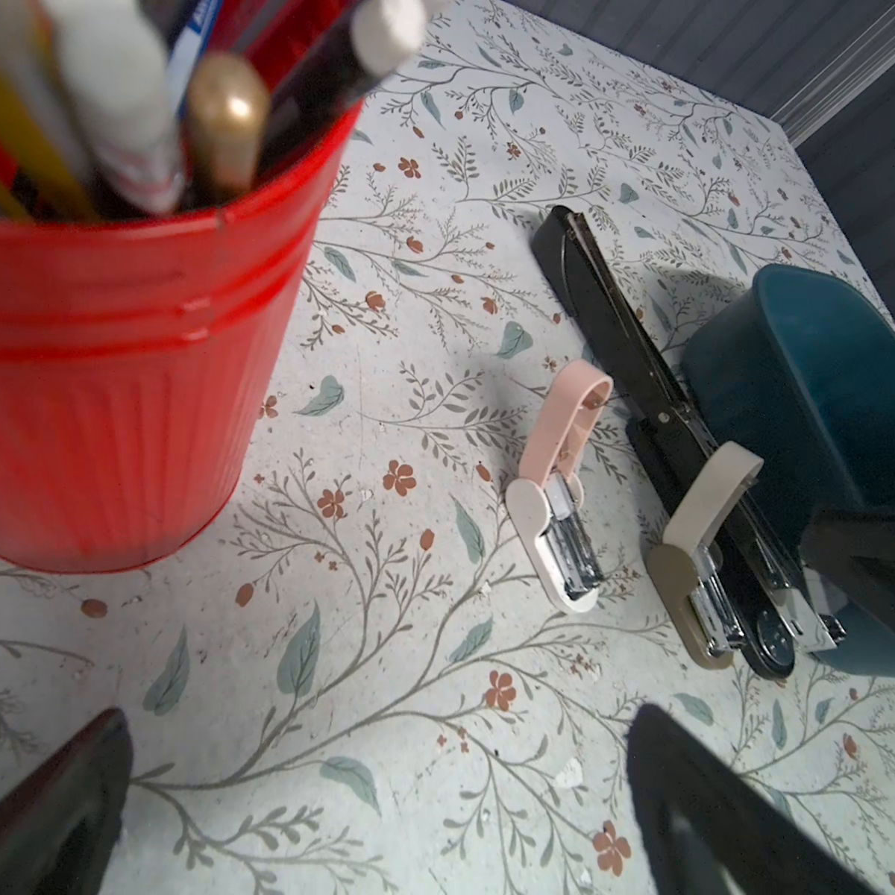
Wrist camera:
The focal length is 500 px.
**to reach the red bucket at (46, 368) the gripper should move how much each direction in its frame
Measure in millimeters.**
left by 41, up by 67, forward by 0

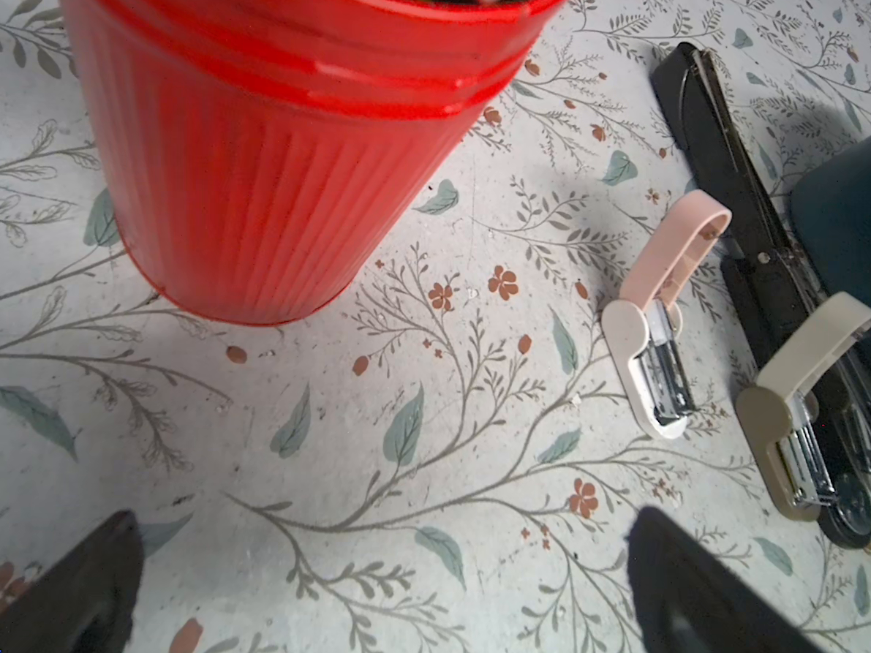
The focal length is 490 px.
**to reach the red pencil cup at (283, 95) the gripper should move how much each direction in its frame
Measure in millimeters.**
left by 14, up by 75, forward by 14

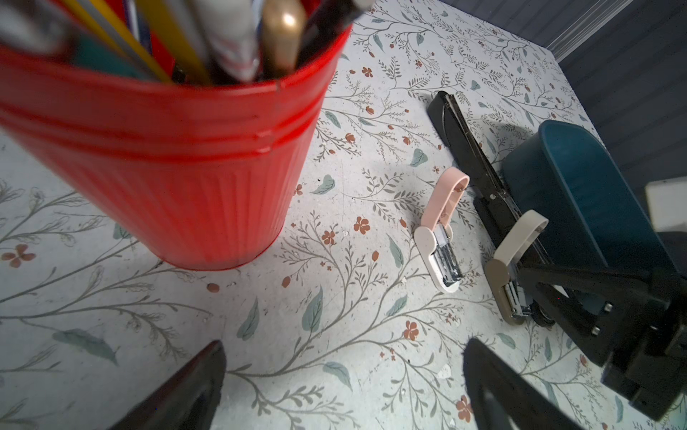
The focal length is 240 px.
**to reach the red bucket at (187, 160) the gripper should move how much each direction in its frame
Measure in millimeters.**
left by 36, up by 73, back by 5

